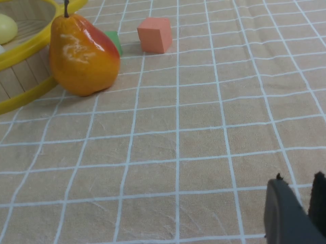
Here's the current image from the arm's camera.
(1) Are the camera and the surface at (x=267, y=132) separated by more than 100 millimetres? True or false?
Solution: True.
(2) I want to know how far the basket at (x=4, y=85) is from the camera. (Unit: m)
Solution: Roughly 0.372 metres.
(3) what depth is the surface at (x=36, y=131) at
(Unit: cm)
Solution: Roughly 35.4 centimetres.
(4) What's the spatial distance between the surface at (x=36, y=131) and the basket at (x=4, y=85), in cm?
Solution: Roughly 7.1 centimetres.
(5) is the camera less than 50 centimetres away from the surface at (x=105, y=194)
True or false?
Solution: True.
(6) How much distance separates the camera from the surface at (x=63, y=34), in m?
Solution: Roughly 0.343 metres.
